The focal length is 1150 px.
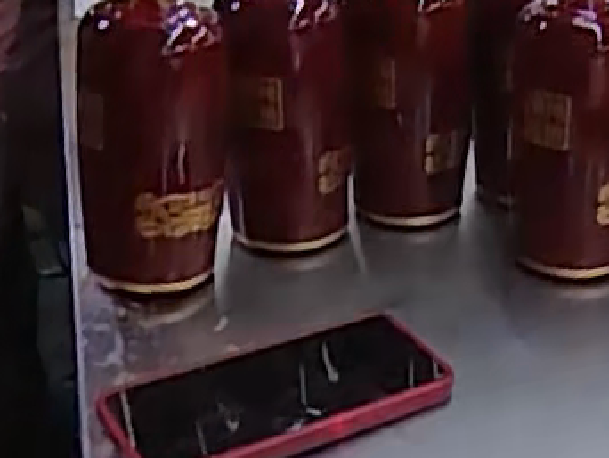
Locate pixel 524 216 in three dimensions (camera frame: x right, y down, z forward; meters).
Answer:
(0.157, -0.009, 0.810)

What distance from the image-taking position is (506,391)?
1.971 ft

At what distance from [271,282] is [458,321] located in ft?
0.420

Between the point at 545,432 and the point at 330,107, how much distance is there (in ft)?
0.998

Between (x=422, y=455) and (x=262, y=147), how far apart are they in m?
0.347

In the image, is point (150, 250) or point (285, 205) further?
point (285, 205)

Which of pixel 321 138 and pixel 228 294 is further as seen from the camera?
pixel 321 138

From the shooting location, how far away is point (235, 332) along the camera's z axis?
69.1 cm

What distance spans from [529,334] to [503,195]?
17.0 cm

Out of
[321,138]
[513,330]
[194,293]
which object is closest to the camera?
[513,330]

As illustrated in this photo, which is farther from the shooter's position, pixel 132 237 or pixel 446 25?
pixel 446 25

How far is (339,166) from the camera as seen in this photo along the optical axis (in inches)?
29.65

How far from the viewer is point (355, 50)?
81.6 centimetres

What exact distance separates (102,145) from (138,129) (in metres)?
0.021

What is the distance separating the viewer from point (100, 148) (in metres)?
0.662

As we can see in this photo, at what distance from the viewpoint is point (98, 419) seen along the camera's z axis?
1.902 feet

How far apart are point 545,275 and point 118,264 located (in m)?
0.262

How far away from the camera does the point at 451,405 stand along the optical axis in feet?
1.936

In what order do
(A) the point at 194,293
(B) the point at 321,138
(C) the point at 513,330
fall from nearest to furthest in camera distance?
(C) the point at 513,330 → (A) the point at 194,293 → (B) the point at 321,138

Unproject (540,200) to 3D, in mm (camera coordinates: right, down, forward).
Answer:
(168, -20, 803)

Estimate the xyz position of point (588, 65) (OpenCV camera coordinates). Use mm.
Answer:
(170, -98, 673)

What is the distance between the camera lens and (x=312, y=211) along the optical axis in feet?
2.798

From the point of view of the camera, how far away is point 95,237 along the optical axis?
706mm
